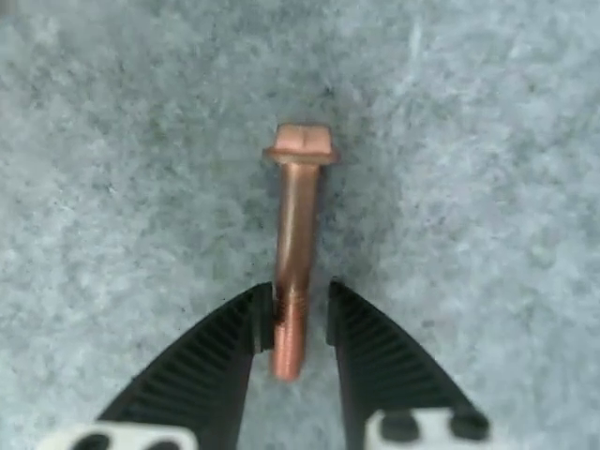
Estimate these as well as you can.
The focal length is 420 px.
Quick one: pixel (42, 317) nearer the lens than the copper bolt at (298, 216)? No
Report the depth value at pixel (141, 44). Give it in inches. 4.7
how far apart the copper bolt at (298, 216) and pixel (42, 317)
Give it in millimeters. 89
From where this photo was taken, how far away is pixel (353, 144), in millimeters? 120
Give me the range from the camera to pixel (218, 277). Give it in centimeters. 12.9
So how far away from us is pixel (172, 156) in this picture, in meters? 0.123
